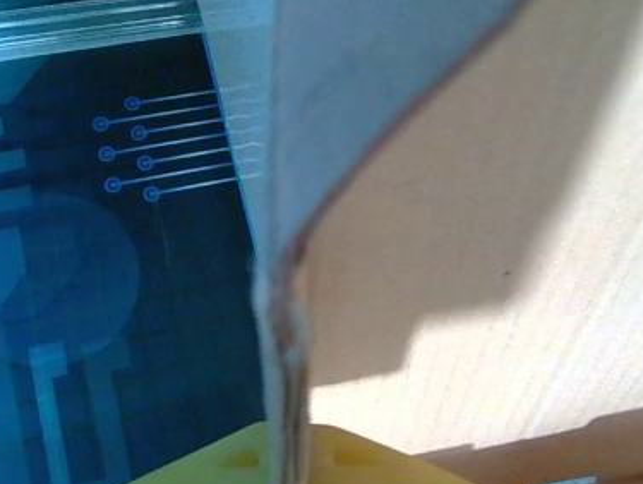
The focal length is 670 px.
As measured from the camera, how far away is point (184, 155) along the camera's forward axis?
754 mm

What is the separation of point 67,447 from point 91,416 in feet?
0.12

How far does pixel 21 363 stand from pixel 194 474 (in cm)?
66.2

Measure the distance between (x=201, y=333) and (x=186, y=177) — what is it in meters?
0.17

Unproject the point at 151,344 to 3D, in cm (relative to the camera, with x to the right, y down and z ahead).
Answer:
(-17.8, 10.6, 69.9)

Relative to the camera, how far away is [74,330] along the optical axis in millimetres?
684

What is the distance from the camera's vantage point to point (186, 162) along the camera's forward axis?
0.75 meters

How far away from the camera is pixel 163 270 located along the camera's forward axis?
0.72 meters

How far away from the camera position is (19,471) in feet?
2.11

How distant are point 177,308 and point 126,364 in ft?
0.26

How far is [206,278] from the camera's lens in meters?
0.73

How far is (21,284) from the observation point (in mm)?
682

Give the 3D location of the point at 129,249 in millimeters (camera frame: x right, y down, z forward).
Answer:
(-207, 8, 715)

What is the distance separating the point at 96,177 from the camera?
2.376 ft

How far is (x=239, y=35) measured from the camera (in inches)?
21.95

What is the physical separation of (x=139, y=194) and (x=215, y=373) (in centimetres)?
21.1

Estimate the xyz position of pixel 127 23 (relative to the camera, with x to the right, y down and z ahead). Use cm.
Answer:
(-22.4, -25.2, 75.3)
